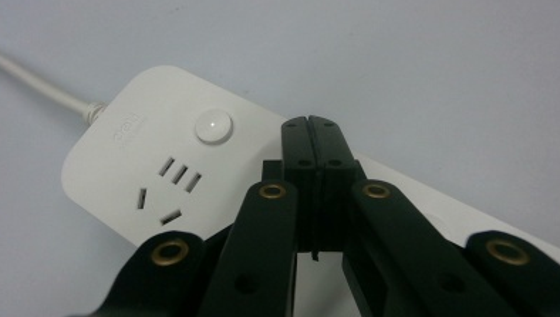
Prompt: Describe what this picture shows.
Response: A robot gripper with its jaws closed is held over a power strip that has sockets, a round button and a cord, lying on a plain pale surface.

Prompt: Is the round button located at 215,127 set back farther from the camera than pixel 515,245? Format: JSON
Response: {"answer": true}

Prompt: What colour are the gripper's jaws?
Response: Black

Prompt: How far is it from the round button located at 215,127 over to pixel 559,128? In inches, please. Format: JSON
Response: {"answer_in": 6.1}

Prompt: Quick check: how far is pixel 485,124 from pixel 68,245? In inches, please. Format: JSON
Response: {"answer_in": 7.9}

